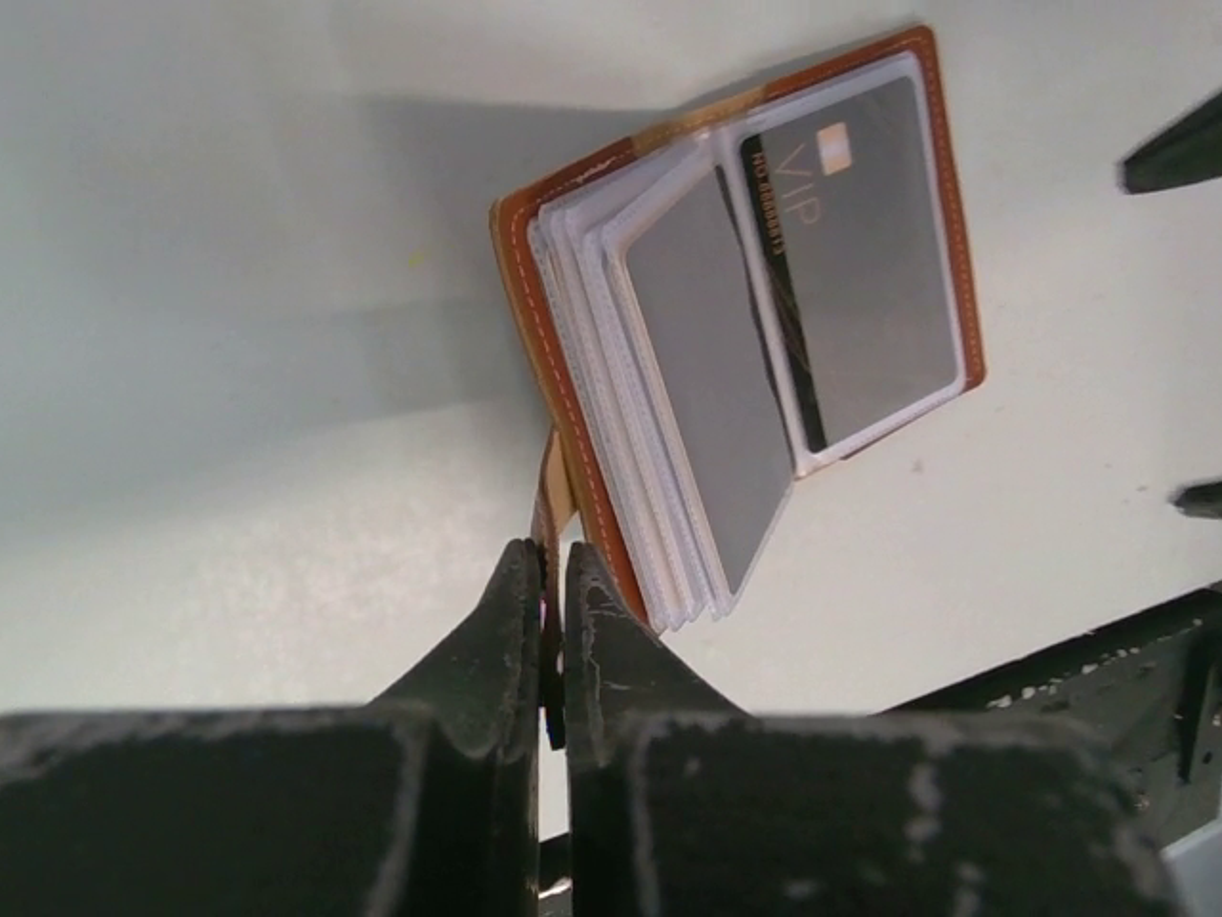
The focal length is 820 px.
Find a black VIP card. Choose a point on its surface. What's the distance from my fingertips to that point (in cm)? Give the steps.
Where the fingertips would meet: pixel (556, 560), depth: about 14.9 cm
Black VIP card: pixel (839, 176), depth: about 21.3 cm
Forward = object depth - fingertip depth = 21.3 - 14.9 = 6.4 cm
Right of the fingertips: about 7.3 cm
Down from the fingertips: about -9.2 cm
Distance = sqrt(forward^2 + right^2 + down^2) = sqrt(6.4^2 + 7.3^2 + (-9.2)^2) = 13.4 cm
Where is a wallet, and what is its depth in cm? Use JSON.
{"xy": [737, 262], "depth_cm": 20.3}
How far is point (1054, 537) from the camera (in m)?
0.295
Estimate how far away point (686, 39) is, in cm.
19.1
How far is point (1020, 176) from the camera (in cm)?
24.3
